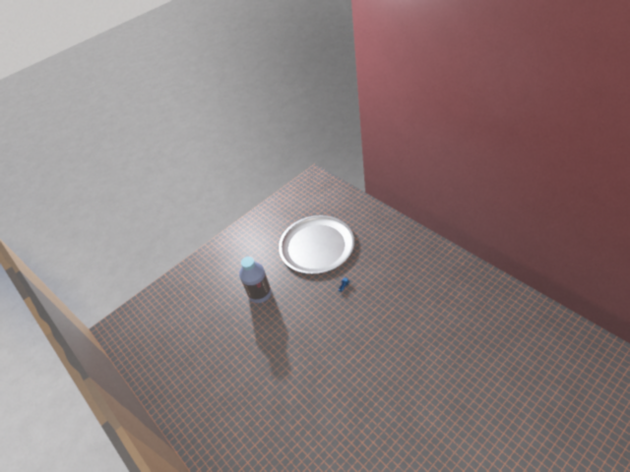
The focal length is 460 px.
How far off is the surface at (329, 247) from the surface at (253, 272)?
0.243 m
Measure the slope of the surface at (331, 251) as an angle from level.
0°
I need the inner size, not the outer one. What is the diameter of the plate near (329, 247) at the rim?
0.192 m
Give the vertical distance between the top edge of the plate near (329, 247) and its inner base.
0.012 m
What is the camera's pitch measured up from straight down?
42°
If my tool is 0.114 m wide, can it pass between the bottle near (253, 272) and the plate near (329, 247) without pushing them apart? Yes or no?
no
